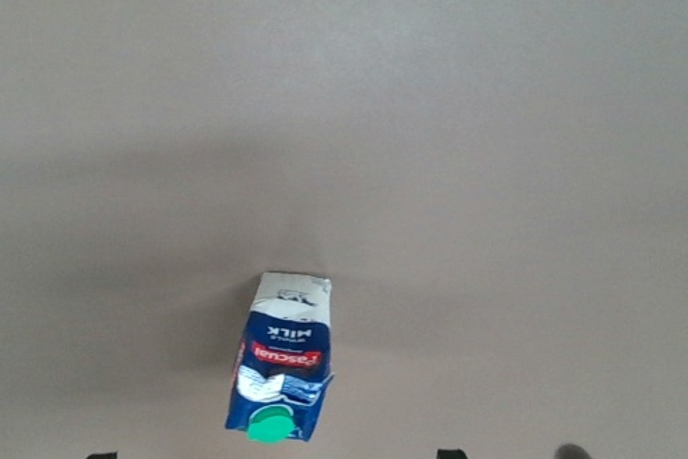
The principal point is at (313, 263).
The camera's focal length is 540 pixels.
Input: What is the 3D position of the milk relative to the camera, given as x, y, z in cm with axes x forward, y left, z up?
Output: (38.9, 2.4, -8.0)
